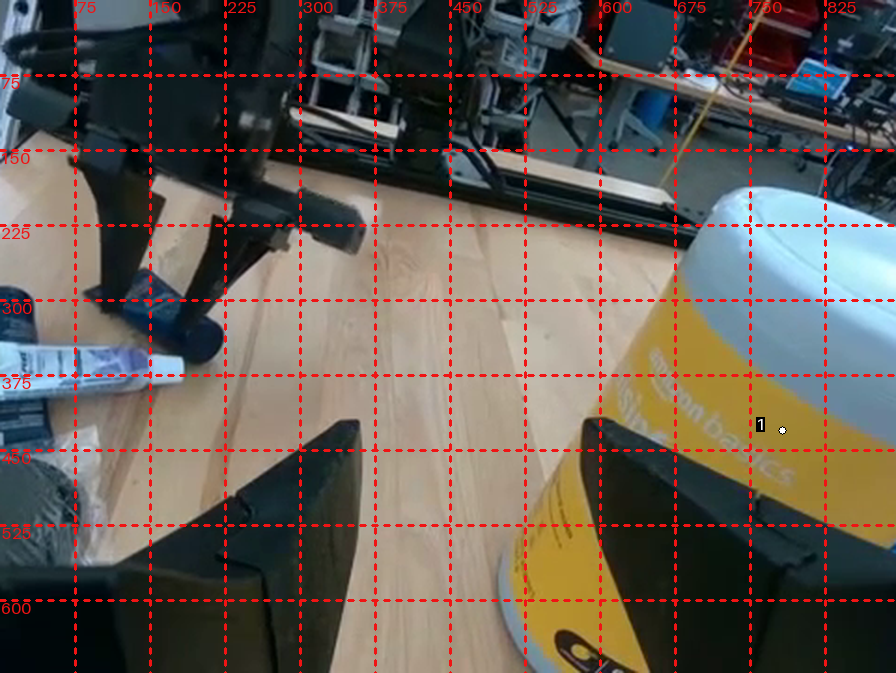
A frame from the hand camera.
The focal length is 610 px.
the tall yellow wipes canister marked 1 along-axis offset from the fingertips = 5.4 cm
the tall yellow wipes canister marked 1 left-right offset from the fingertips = 9.4 cm to the right
